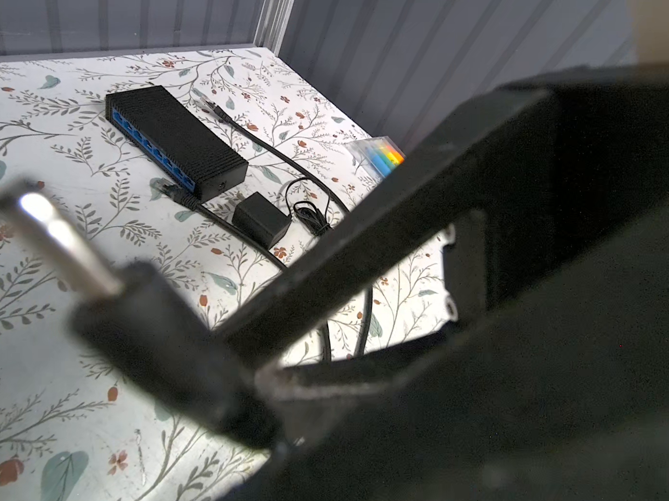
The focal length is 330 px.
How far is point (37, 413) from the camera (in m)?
0.189
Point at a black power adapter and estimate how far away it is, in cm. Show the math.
Position in the image: (258, 218)
Opposite edges: (238, 203), (282, 236)
Apparent span = sqrt((282 - 238)^2 + (236 - 203)^2) = 55 px
Actual span ≈ 5.3 cm
Distance from the camera = focal length * actual span / apparent span = 330 * 5.3 / 55 = 31.8 cm
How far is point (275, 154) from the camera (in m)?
0.438
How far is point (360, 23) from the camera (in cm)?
57.3
